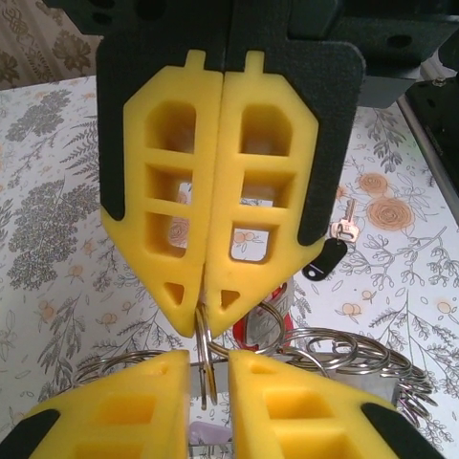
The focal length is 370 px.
Question: gripper to the black-tagged key: go left or go right?
Answer: Right.

